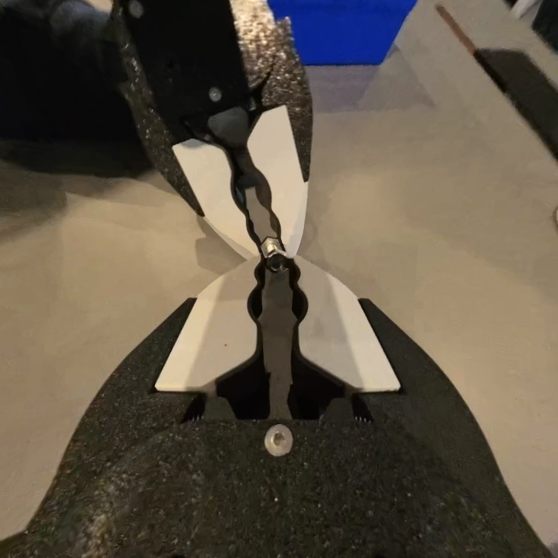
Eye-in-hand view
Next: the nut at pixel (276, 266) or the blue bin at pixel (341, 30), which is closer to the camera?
nut
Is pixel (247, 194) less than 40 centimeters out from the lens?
yes
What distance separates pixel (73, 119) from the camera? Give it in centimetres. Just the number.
17.9
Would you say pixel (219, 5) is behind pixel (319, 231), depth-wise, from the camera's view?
no
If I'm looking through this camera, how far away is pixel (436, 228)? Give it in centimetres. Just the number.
21.8
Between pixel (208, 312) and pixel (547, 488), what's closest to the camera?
pixel (208, 312)
